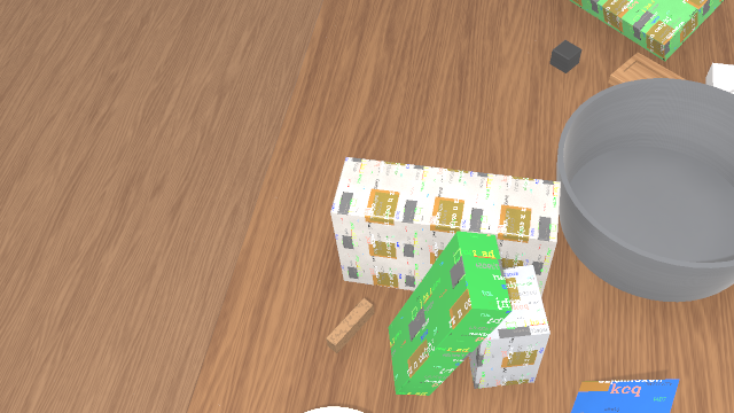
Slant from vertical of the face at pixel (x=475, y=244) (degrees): 69°
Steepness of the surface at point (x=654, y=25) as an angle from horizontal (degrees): 24°
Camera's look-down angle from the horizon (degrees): 55°
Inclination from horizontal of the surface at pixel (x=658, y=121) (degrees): 80°
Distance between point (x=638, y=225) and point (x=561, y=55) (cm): 21.6 centimetres
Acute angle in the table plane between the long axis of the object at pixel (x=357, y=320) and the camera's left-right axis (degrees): 49°
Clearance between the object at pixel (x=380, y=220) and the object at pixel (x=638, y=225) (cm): 1.5 centimetres
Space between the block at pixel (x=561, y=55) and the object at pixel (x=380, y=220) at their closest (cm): 23.7 centimetres
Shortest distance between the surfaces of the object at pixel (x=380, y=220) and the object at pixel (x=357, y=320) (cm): 2.3 centimetres
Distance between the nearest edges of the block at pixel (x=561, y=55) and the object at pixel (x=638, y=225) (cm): 10.6 centimetres
